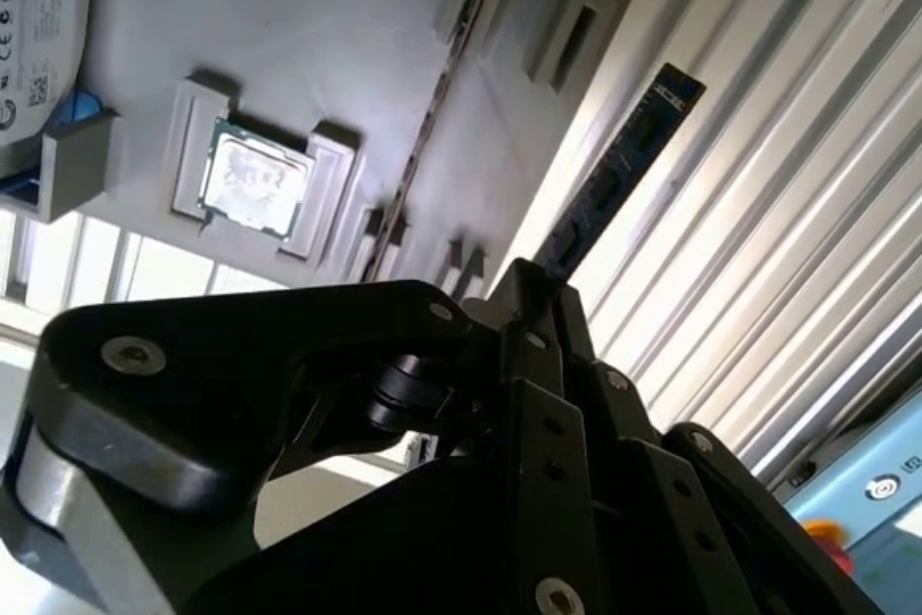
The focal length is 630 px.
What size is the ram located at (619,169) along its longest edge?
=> My estimate is 52 mm.
